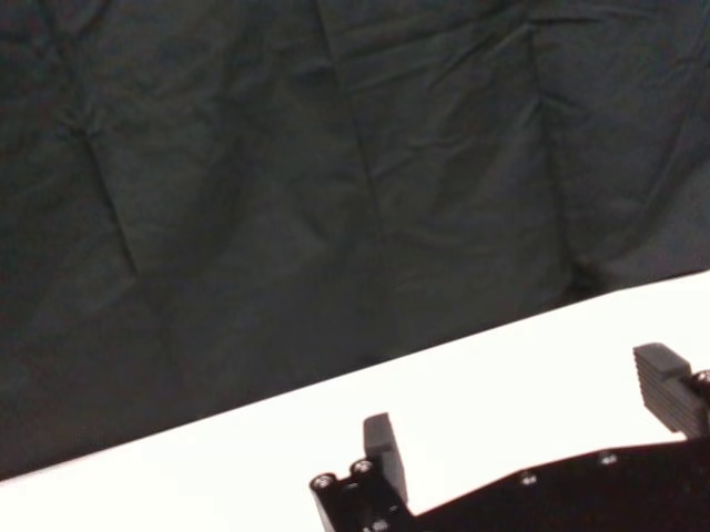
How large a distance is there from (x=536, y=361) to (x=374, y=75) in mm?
257

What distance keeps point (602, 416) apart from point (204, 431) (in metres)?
0.32

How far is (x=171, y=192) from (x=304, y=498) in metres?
0.26

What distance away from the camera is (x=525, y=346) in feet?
1.82

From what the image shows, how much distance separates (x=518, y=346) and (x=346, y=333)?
0.15 m

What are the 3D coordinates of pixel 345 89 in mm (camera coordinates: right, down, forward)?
(-14, -148, 522)

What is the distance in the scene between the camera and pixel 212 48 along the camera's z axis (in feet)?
1.64

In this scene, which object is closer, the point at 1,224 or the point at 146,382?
the point at 1,224

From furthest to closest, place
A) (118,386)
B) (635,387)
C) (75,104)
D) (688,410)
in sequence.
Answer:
1. (118,386)
2. (75,104)
3. (635,387)
4. (688,410)

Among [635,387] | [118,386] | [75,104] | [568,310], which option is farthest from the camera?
[568,310]

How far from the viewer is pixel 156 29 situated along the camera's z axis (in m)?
0.49

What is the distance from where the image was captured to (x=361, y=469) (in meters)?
0.17

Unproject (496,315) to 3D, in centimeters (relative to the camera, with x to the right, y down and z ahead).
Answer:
(12.3, 3.4, 61.3)

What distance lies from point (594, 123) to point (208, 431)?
16.61 inches

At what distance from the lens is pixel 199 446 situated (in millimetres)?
543

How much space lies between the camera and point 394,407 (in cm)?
51.4

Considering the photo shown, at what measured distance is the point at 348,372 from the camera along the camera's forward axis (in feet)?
1.98

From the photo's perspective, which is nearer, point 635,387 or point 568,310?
point 635,387

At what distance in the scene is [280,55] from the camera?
1.671ft

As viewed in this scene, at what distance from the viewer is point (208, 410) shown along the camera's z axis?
587 mm

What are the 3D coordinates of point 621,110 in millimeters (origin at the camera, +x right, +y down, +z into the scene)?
(220, -143, 572)

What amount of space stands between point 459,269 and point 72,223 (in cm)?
32.0

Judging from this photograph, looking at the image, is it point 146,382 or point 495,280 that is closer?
point 146,382
